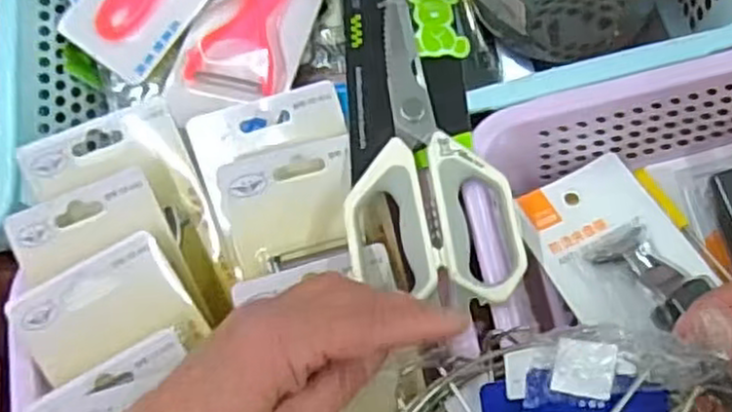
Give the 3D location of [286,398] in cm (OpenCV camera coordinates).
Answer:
(-2.9, 7.5, 30.3)

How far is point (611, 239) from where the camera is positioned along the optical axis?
43.6 centimetres

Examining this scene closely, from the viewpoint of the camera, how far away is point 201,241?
459mm

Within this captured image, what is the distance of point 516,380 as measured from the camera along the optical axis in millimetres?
338

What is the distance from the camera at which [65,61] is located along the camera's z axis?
0.55 meters

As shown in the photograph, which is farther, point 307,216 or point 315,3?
point 315,3

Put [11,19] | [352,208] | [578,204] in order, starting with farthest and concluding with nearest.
[11,19] > [578,204] > [352,208]

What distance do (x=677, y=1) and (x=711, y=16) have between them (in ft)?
0.14

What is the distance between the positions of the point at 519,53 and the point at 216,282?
25.9cm

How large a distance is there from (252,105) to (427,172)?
0.384 feet

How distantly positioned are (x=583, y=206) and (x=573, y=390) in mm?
162

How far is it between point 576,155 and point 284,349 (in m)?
0.26

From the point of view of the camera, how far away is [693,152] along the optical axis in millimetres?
477

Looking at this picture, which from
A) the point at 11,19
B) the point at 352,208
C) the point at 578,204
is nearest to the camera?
the point at 352,208

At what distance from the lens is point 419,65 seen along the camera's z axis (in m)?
0.45

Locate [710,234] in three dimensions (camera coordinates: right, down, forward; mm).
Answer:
(231, 20, 462)

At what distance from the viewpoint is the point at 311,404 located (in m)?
0.31

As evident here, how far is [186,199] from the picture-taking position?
456 mm

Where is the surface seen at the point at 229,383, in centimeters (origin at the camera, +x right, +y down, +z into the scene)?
(-4.8, 6.5, 29.0)

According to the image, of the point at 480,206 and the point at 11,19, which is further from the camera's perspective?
the point at 11,19

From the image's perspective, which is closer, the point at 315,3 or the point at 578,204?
the point at 578,204

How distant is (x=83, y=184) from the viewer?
457mm

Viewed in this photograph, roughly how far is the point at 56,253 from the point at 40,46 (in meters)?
0.17
